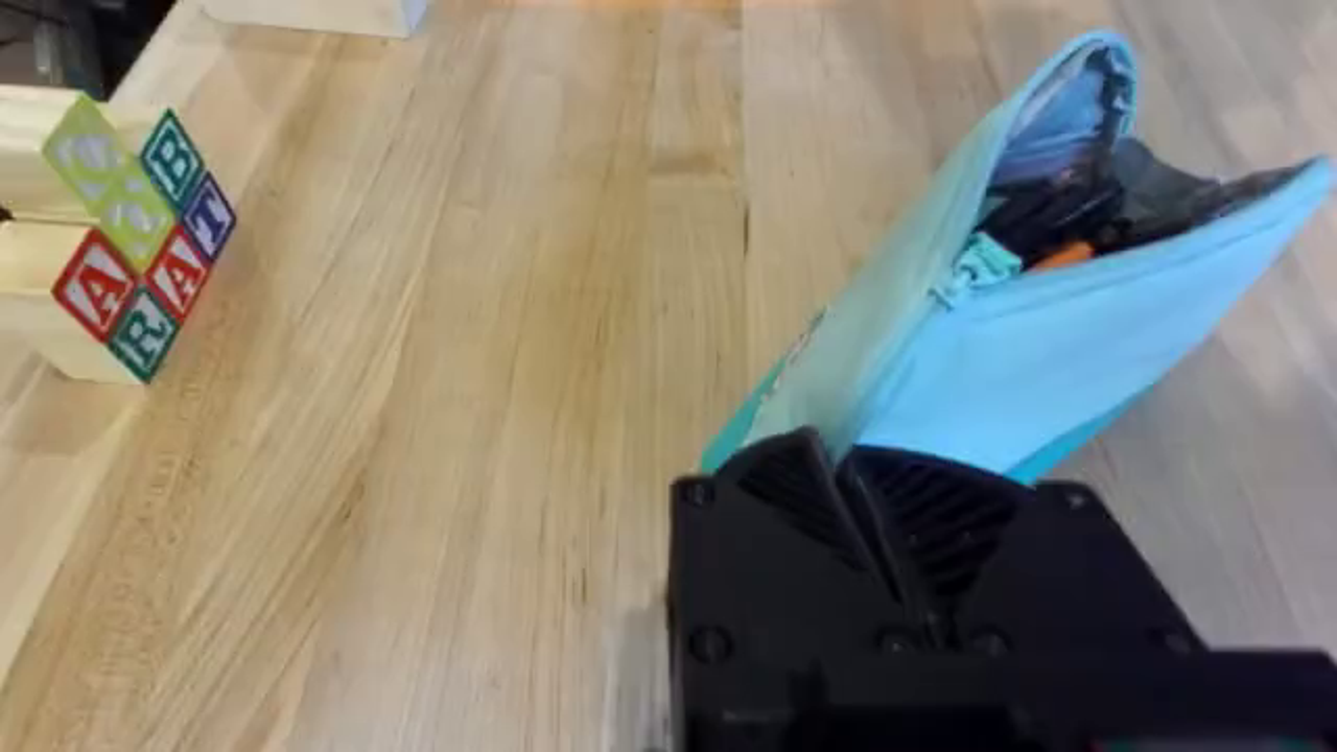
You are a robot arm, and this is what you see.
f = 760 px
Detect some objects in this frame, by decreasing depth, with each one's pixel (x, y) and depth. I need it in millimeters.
1. wooden alphabet block: [209, 218]; 319 mm
2. wooden alphabet block: [178, 274]; 303 mm
3. wooden alphabet block: [168, 155]; 290 mm
4. wooden alphabet block: [143, 337]; 285 mm
5. wooden alphabet block: [134, 216]; 275 mm
6. wooden alphabet block: [97, 285]; 261 mm
7. wooden alphabet block: [84, 149]; 251 mm

